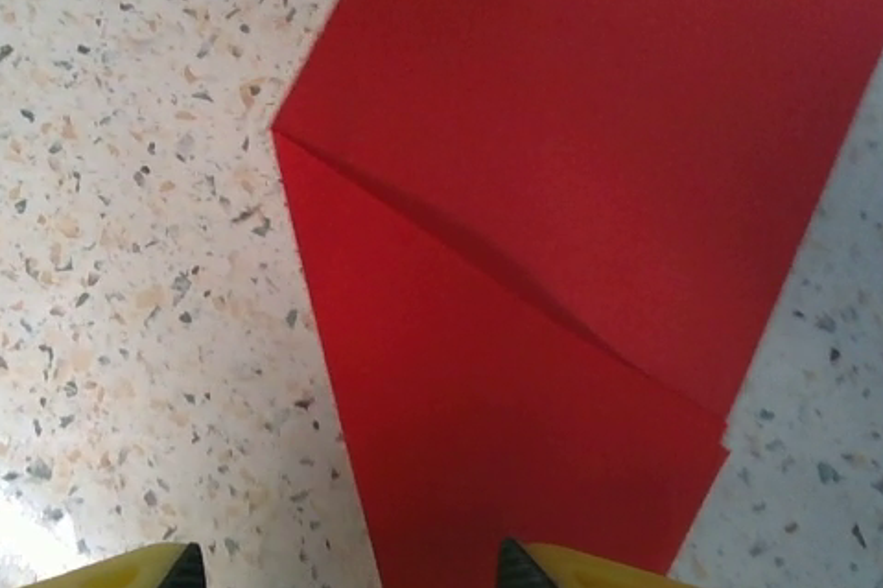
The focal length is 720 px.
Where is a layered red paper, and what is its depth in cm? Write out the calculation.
Position in the image: (566, 115)
Endpoints: (278, 155), (754, 344)
Span in pixels = √((754 − 278)² + (344 − 155)²) = 512 px
Real span ≈ 9.3 cm
Depth = focal length × real span ÷ span in pixels = 720 × 9.3 ÷ 512 = 13.1 cm
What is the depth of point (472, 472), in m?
0.128
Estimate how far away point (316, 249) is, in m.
0.131
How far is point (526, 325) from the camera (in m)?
0.129
